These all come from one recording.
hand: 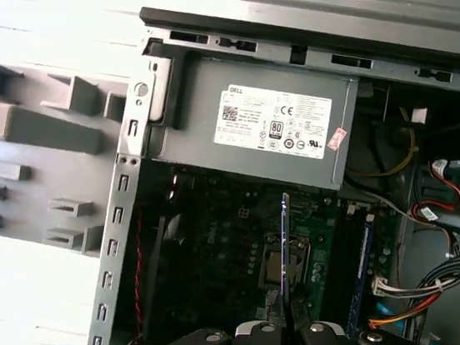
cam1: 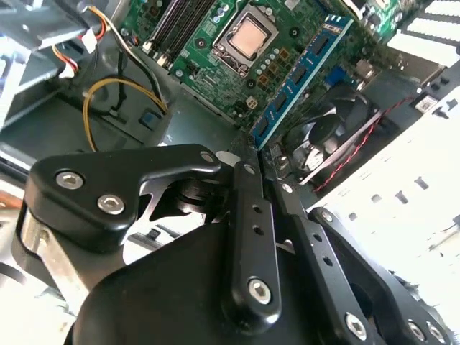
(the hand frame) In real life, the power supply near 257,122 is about 0.124 meters long.
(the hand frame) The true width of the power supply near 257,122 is 0.078 meters.
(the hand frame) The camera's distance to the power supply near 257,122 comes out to 0.232 meters.
